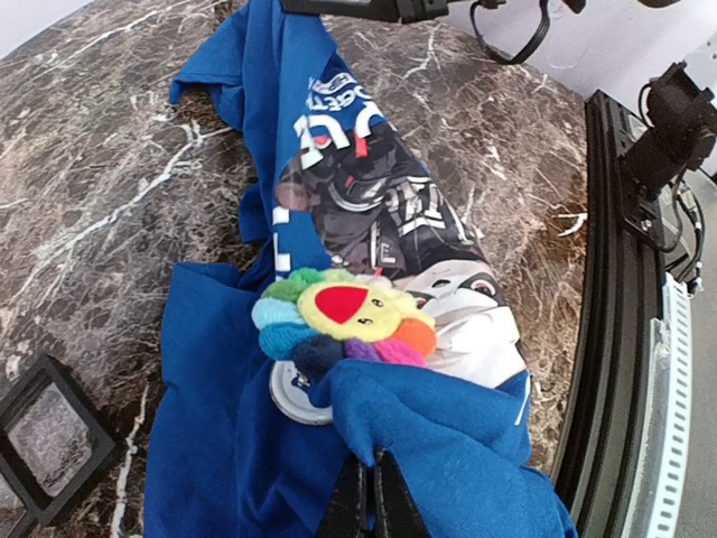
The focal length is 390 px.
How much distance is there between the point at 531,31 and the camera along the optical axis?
1.517 ft

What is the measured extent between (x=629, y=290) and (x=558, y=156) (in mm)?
159

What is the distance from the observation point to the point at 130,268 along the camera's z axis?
21.7 cm

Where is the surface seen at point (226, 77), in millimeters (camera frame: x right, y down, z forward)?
(-105, -158, 284)

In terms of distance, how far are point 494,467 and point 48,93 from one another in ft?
1.501

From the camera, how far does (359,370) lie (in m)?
0.110

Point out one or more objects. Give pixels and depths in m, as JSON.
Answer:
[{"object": "blue shirt", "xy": [224, 448], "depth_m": 0.160}, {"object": "small dark square tray", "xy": [44, 435], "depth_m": 0.155}, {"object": "brooch", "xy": [342, 319], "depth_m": 0.134}]

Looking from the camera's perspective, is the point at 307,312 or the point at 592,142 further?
the point at 592,142

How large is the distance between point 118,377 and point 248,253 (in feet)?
0.363

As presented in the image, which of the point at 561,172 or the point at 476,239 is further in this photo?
the point at 561,172

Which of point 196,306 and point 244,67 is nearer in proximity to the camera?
point 196,306

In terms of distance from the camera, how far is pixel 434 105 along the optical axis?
0.351 metres

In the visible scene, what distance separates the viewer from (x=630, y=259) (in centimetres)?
30.8

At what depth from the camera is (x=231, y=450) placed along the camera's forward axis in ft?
0.522

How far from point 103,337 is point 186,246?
0.079 m

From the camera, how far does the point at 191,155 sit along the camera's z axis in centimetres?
26.7

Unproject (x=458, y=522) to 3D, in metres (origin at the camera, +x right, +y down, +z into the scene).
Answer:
(0.027, 0.065, 0.081)

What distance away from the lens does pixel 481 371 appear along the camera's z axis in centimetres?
13.2
